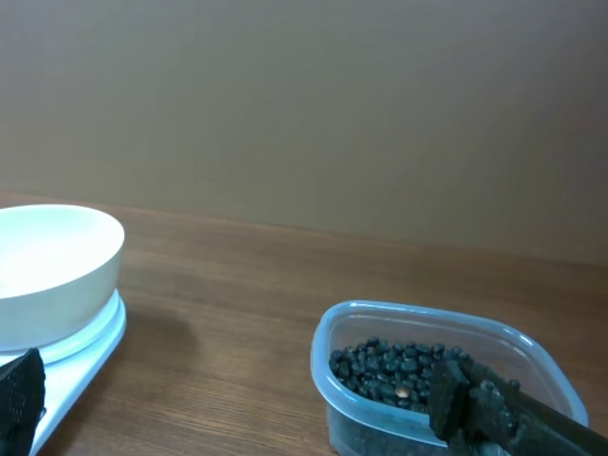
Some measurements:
the white bowl at pixel column 8, row 274 forward separation from fingertips along the approach axis: 26.5cm.
L/R of the white bowl at pixel column 8, row 274 w.r.t. gripper: Left.
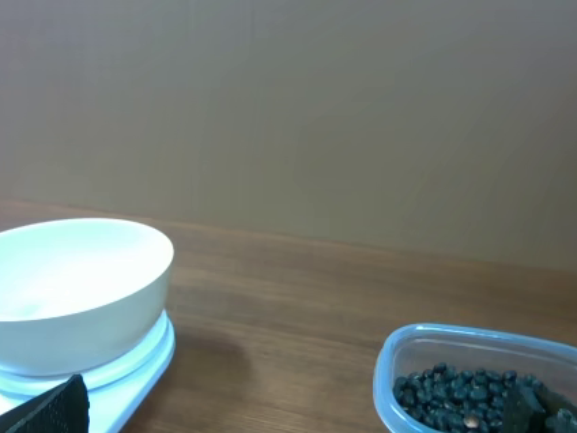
the white bowl at pixel column 45, row 293 forward separation from fingertips along the approach axis: 26.4cm.
L/R of the white bowl at pixel column 45, row 293 w.r.t. gripper: Left.
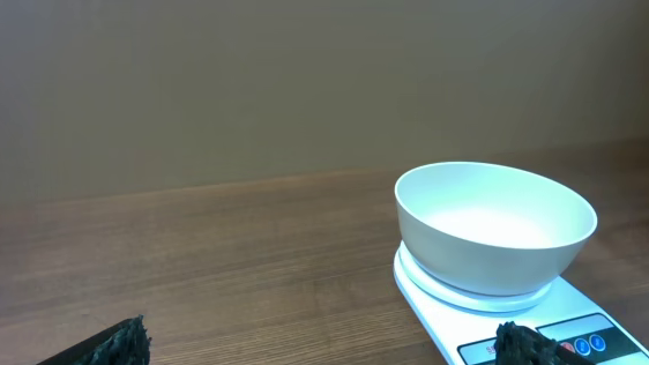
the scale at pixel column 462, row 315 forward separation from fingertips along the approach axis: 17.1cm.
L/R of the white bowl at pixel column 498, row 225 w.r.t. gripper: Right.
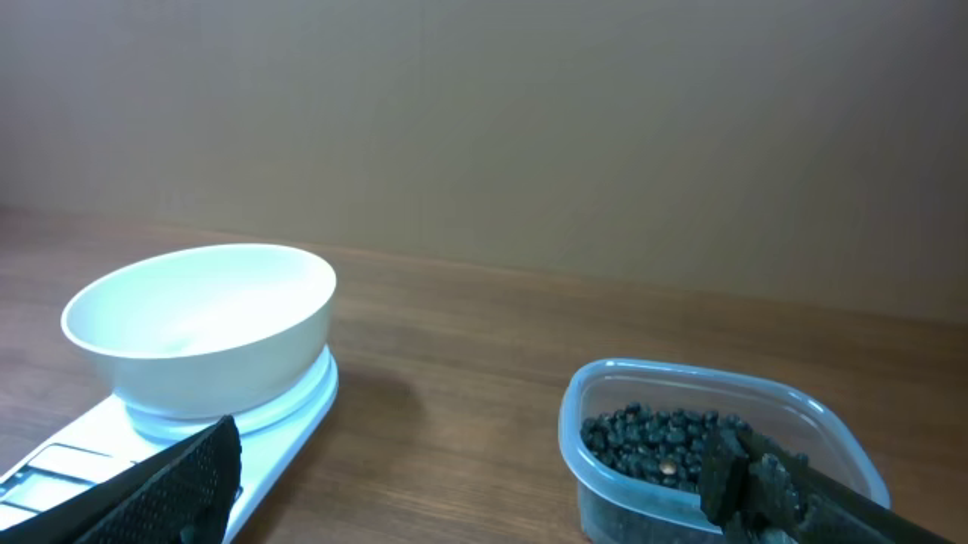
the scale at pixel column 115, row 435 forward separation from fingertips along the approach axis: 17.0cm.
L/R of the scale at pixel column 115, row 435 w.r.t. gripper: Left.
